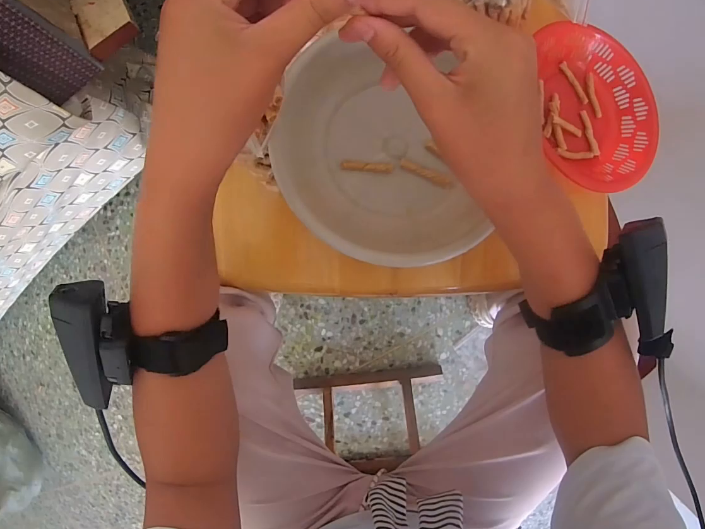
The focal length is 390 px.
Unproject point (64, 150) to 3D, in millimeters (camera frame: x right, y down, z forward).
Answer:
(-420, -163, 433)

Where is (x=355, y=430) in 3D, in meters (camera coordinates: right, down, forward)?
(0.009, 0.379, 0.831)

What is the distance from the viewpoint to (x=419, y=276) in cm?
34.5

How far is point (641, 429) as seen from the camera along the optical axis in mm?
201

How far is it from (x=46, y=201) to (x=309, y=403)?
26.42 inches

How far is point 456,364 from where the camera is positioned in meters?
0.808

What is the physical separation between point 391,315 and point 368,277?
46.0 cm

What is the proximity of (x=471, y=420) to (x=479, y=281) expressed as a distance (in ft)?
0.515

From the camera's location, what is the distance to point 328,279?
0.348 m

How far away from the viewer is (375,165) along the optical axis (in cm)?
32.7

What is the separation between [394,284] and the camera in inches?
13.65

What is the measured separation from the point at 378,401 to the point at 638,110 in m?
0.734

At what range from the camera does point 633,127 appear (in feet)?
0.994

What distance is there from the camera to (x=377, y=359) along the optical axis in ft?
2.646

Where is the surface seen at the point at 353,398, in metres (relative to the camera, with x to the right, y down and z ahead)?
(0.004, 0.295, 0.821)

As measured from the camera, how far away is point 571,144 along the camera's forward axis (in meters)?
0.322

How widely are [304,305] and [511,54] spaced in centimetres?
70.3
